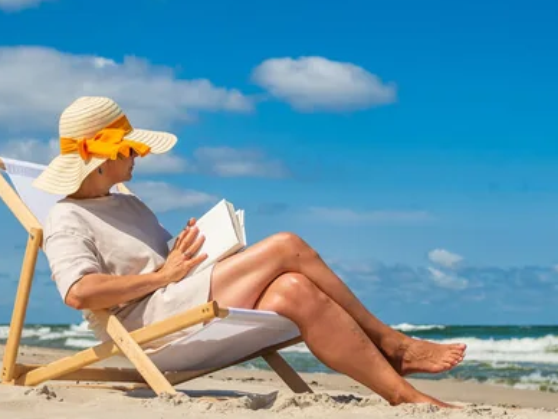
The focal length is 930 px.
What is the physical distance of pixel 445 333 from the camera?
3444 cm

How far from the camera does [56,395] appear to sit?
4.40m

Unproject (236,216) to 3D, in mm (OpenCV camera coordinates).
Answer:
(-206, 36, 4533)

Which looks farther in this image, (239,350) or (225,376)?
(225,376)

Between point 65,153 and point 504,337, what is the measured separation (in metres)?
25.4

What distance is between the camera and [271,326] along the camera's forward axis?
14.1 ft

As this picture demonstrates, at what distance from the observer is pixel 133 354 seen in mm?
4282

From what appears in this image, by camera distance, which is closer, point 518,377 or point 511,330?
point 518,377

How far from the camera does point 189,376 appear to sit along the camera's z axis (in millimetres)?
4919

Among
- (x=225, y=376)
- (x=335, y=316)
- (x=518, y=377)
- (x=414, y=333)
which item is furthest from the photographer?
(x=414, y=333)

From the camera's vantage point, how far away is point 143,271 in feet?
15.0

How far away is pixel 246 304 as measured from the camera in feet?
14.1

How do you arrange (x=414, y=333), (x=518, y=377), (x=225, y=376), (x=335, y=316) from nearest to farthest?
(x=335, y=316)
(x=225, y=376)
(x=518, y=377)
(x=414, y=333)

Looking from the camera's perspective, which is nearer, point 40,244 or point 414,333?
point 40,244

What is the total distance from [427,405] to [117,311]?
1.57 meters

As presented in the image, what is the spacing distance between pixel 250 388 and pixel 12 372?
6.69ft

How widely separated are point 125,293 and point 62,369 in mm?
592

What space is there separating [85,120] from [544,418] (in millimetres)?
2576

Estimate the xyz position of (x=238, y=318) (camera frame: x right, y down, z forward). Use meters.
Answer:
(-0.18, 0.48, 4.11)

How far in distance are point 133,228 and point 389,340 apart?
4.52 ft

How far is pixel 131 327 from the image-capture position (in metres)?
4.50

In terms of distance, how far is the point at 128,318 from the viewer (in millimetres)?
4491

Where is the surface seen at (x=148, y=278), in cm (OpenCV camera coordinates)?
(-60, 32, 431)
